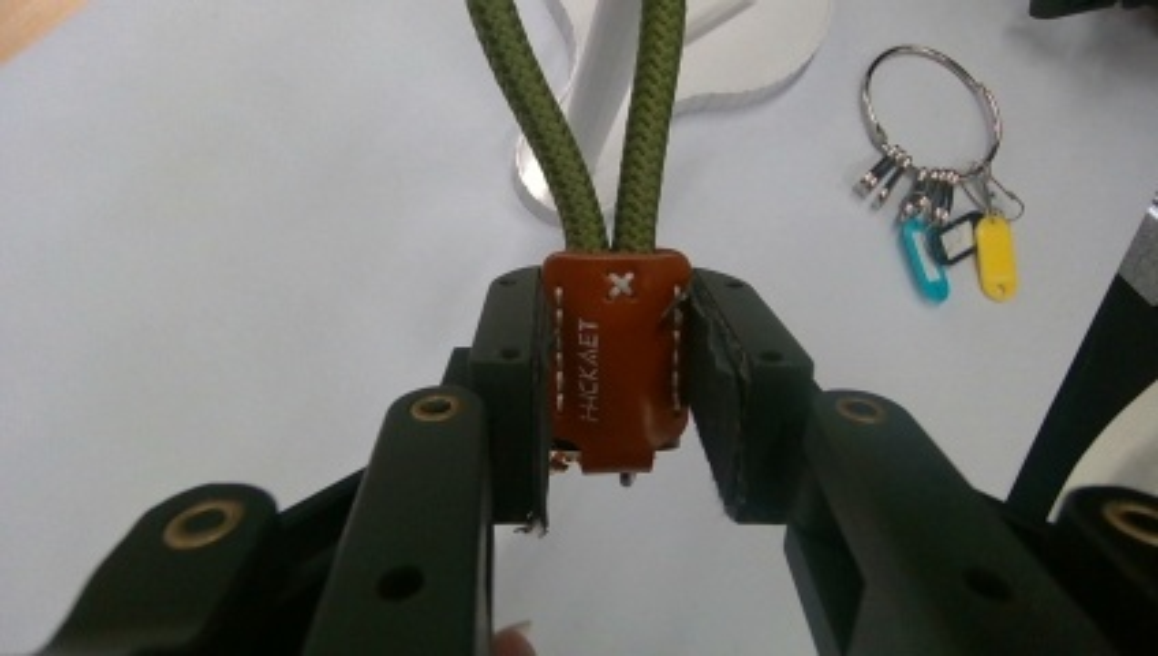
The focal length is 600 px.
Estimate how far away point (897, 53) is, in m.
0.349
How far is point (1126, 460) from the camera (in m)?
0.407
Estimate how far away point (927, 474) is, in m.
0.065
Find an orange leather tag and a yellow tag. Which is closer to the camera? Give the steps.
Orange leather tag: at (613, 291), depth ≈ 10.0 cm
Yellow tag: at (990, 233), depth ≈ 32.8 cm
Depths: 10.0 < 32.8
Closer to the camera: orange leather tag
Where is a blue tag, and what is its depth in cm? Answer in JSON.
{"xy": [929, 280], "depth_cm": 31.7}
